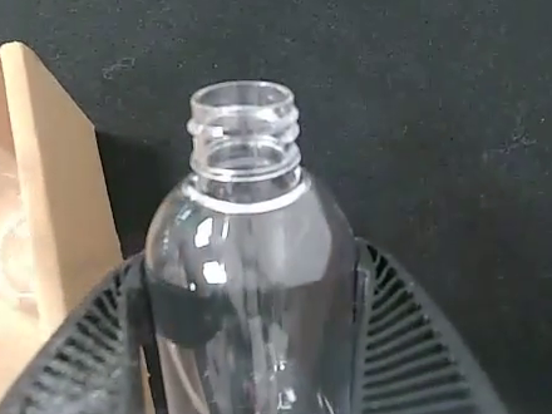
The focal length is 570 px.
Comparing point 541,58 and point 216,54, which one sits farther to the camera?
point 216,54

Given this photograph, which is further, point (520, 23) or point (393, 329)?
point (520, 23)

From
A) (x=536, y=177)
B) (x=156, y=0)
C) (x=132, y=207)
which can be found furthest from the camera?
(x=156, y=0)

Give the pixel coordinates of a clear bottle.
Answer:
(252, 276)

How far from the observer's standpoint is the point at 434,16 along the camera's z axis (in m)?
0.218

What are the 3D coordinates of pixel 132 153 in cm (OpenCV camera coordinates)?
(-5.6, -2.1, 22.2)

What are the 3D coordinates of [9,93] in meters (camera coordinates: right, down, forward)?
(-0.079, -0.034, 0.168)

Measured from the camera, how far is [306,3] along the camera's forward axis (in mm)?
234

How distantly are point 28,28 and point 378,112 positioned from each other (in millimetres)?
169

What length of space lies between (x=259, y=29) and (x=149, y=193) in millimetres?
82

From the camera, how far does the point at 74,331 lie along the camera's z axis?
4.09 inches

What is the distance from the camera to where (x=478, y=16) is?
0.703 feet

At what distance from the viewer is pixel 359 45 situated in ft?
0.723

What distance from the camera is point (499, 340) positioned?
169mm

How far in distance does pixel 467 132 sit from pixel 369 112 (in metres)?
0.035

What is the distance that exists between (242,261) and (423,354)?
1.43 inches

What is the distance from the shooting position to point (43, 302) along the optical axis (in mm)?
139

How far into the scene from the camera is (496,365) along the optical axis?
0.549 ft
